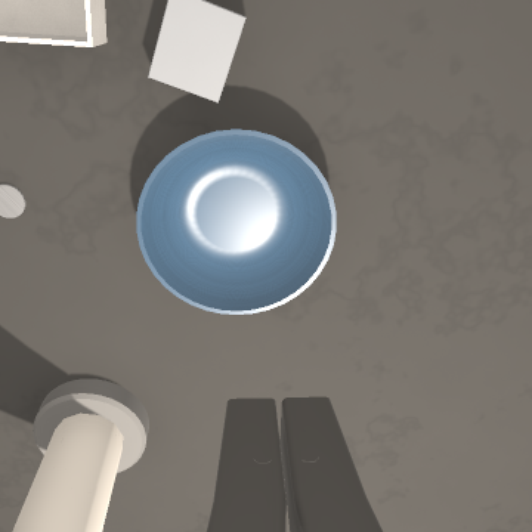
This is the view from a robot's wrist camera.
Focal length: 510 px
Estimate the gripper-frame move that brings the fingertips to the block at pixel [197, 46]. Left: 0.026 metres, up: 0.042 metres, forward: 0.230 metres.
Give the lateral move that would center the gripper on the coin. Left: 0.155 metres.
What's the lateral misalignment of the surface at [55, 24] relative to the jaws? Left: 0.106 metres.
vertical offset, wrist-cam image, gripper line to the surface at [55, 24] Up: 0.052 metres.
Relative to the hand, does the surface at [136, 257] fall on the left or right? Left.
